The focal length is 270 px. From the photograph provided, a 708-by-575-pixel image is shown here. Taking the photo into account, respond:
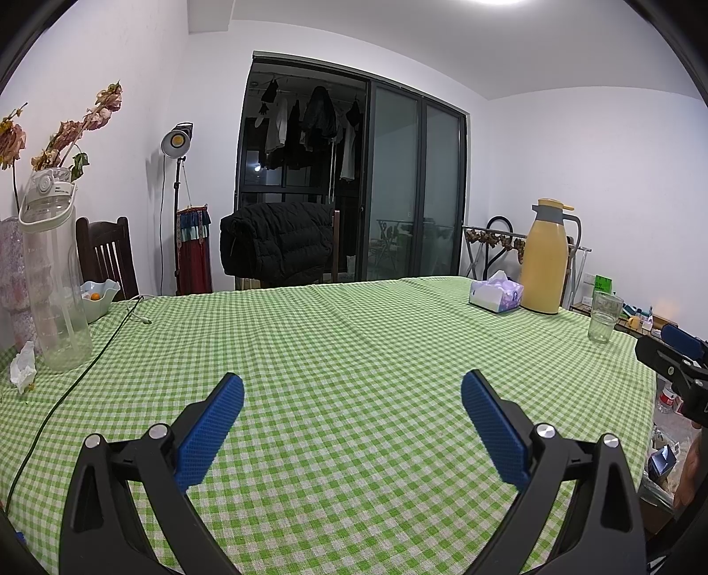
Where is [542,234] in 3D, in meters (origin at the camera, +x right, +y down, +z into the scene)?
(0.502, -0.171, 0.573)

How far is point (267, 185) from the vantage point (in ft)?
10.538

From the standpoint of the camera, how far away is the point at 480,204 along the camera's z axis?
2721 mm

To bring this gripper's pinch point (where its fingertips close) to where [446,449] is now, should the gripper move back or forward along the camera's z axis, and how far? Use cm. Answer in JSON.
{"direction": "forward", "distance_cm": 7.7}

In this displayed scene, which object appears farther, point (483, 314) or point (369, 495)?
point (483, 314)

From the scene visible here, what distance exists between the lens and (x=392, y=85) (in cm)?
193.3

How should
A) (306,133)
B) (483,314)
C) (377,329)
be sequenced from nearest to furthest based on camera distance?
(377,329)
(483,314)
(306,133)

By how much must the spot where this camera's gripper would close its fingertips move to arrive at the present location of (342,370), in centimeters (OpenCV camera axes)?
(-1.0, 5.4, 20.3)

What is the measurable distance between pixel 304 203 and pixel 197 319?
860mm

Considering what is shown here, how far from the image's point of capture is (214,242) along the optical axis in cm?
162.3

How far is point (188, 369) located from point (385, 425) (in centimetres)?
25.4

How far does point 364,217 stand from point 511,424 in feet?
7.552

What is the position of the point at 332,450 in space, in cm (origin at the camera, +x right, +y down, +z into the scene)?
(-1.6, 13.0, 20.8)

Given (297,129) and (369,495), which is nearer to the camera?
(369,495)

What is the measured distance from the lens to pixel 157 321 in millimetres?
418

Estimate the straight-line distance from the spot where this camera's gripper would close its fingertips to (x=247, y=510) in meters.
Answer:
0.135

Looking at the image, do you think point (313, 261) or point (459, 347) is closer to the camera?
point (459, 347)

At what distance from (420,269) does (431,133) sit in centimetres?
142.4

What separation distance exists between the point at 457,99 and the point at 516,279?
2.074 m

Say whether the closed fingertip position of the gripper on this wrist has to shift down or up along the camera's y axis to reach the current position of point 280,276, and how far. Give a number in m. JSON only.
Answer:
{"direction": "up", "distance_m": 0.127}

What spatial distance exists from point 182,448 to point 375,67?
272.0cm

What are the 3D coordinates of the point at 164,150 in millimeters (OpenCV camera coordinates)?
(-1054, -844, 1092)

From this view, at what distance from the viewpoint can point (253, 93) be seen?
229.0 cm

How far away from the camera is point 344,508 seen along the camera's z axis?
0.494 ft

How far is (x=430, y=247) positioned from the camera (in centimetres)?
267.0

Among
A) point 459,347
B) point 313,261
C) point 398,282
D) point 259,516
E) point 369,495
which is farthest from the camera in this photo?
point 313,261

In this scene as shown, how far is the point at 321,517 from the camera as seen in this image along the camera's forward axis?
14.2cm
